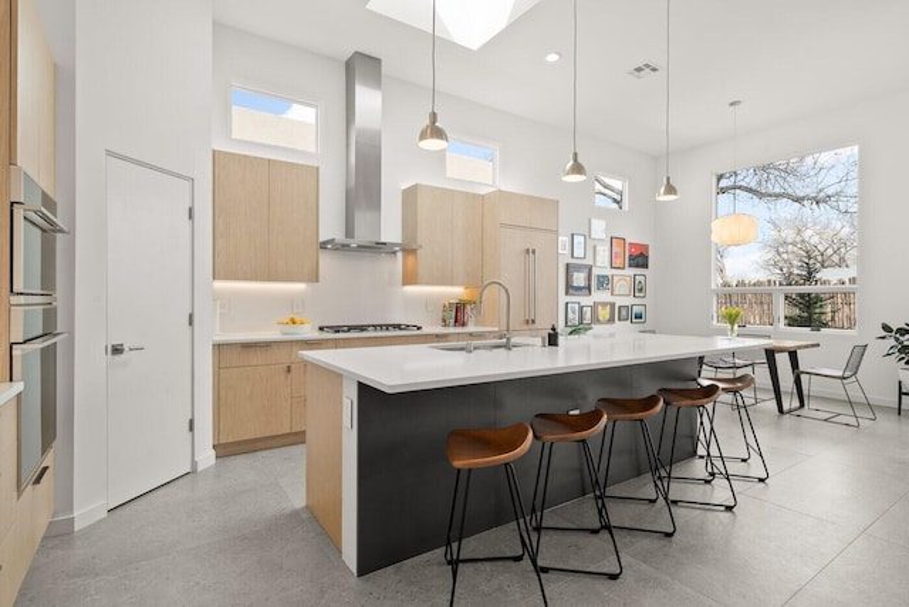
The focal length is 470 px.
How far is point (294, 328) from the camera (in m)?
4.055
